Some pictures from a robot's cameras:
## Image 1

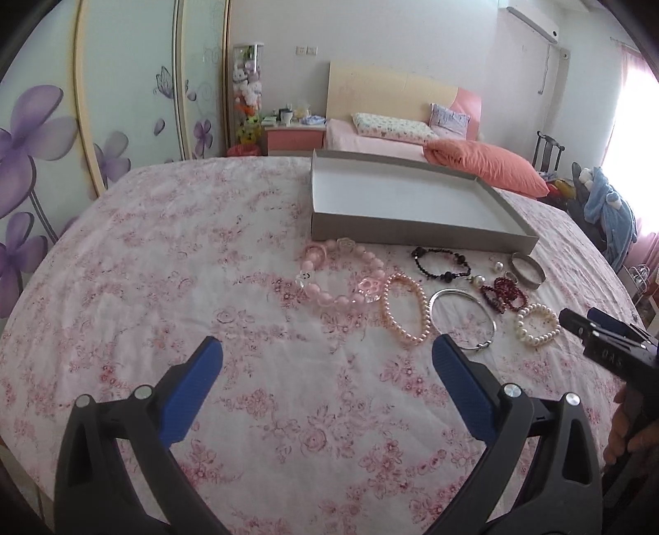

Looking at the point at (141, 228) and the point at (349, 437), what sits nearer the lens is the point at (349, 437).
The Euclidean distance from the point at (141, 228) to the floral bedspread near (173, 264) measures 0.10 m.
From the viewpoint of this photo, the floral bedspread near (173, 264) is 0.22 m away.
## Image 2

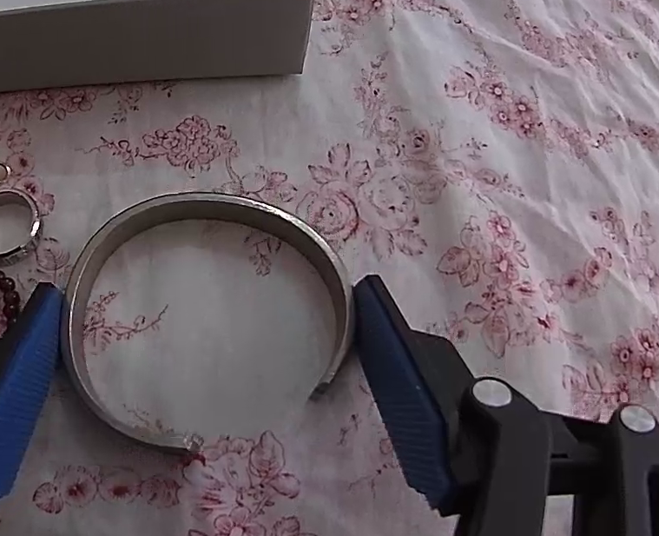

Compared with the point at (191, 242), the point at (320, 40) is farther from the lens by 0.04 m.
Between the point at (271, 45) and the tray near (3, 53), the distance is 0.08 m.
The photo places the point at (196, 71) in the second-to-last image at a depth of 1.07 m.
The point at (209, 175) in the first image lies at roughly 0.37 m from the camera.
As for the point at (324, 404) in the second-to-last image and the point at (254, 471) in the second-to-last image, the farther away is the point at (324, 404) in the second-to-last image.
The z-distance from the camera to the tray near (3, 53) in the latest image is 0.12 m.
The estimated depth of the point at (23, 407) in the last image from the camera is 0.08 m.
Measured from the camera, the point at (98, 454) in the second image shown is 0.11 m away.
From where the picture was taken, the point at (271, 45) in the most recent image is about 0.15 m away.
